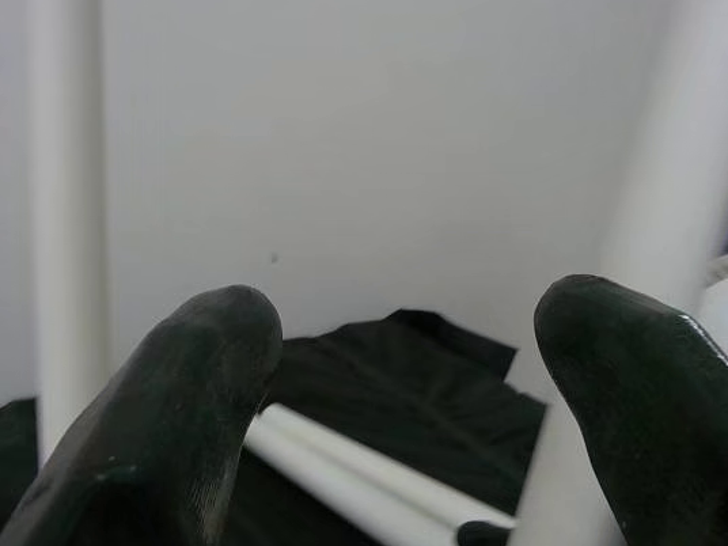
From the camera's point of view, is the surface at (266, 125) more than 90 cm away? (yes/no)
no
Distance of the surface at (690, 447) relative to the surface at (15, 416)? Measure in centimetres. Just the number.
47.9
Compare the surface at (322, 55) with the surface at (626, 399): which one is closer to the camera?
surface at (626, 399)
Depth of the surface at (216, 313) from the viewer? Measure in centimetres. Just the number.
8.1
Say the depth of the surface at (644, 463). Measure in centimetres. Just the number.
7.0
